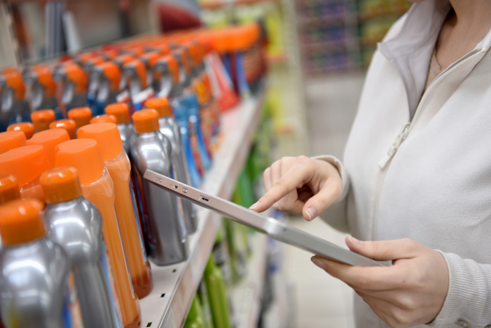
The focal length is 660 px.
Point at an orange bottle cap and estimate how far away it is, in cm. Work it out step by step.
Pixel: (81, 158)
Opposite edges: (58, 145), (103, 171)
Size in pixels = √((103 - 58)² + (171 - 145)²) = 52 px
Physical size ≈ 5.5 cm
Depth = focal length × physical size / size in pixels = 660 × 5.5 / 52 = 69.8 cm
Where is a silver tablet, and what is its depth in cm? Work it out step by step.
Pixel: (263, 223)
Opposite edges: (143, 176), (389, 264)
Size in pixels = √((389 - 143)² + (264 - 176)²) = 261 px
Physical size ≈ 27.1 cm
Depth = focal length × physical size / size in pixels = 660 × 27.1 / 261 = 68.5 cm
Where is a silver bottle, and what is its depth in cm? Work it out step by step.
Pixel: (158, 201)
Opposite edges: (146, 132), (170, 263)
Size in pixels = √((170 - 146)² + (263 - 132)²) = 133 px
Physical size ≈ 17.1 cm
Depth = focal length × physical size / size in pixels = 660 × 17.1 / 133 = 84.9 cm
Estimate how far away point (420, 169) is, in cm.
87.4
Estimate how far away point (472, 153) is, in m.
0.82
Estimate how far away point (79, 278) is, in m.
0.63
